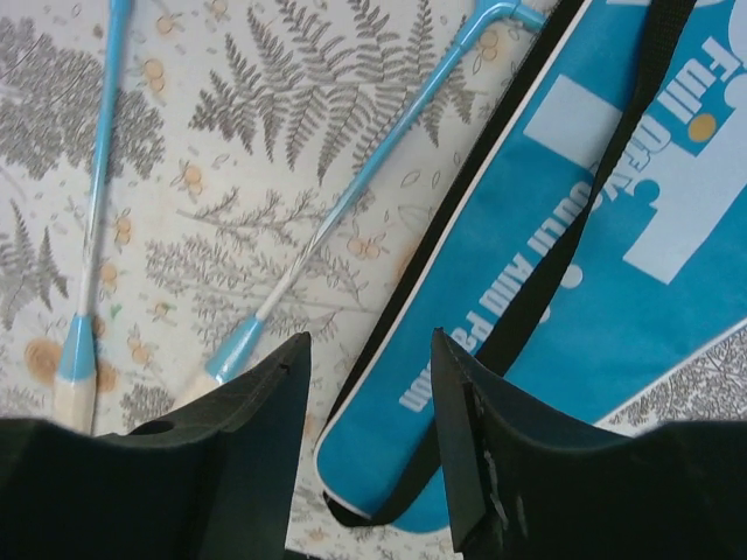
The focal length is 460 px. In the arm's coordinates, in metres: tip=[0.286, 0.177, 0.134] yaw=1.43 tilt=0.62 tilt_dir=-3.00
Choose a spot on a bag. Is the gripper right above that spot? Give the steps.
Bag: at (649, 288)
Where the gripper would land: (410, 268)
Gap right in the image ≈ 0.119 m
Gap up in the image ≈ -0.004 m
Image right, in the arm's axes = (cos(yaw), sin(yaw)) = (cos(1.43), sin(1.43)) = (0.140, 0.990)
Image up, in the arm's axes = (-sin(yaw), cos(yaw)) = (-0.990, 0.140)
Move = gap right × image right + gap up × image up = 0.119 × (0.140, 0.990) + (-0.004) × (-0.990, 0.140) = (0.021, 0.117) m
Goal = tip + move = (0.286, 0.177) + (0.021, 0.117) = (0.307, 0.294) m
Distance to move = √(0.021² + 0.117²) = 0.119 m
Lined up (within 0.02 m)? 0.119 ≥ 0.02, so no
